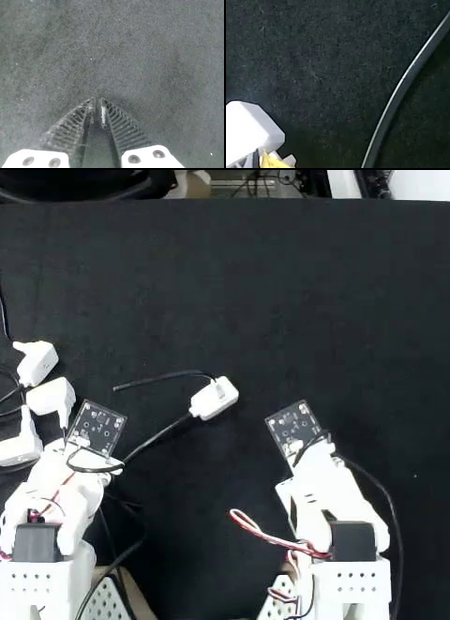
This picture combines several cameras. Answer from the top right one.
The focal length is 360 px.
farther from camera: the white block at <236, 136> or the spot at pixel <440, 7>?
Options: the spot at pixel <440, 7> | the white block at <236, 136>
the spot at pixel <440, 7>
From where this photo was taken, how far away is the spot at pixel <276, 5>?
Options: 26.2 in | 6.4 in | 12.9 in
6.4 in
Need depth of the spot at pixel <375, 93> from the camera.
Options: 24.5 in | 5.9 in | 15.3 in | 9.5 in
5.9 in
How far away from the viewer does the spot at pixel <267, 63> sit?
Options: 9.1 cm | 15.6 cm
15.6 cm
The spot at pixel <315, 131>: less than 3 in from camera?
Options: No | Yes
No
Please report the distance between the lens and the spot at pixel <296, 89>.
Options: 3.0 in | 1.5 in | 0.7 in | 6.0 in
6.0 in
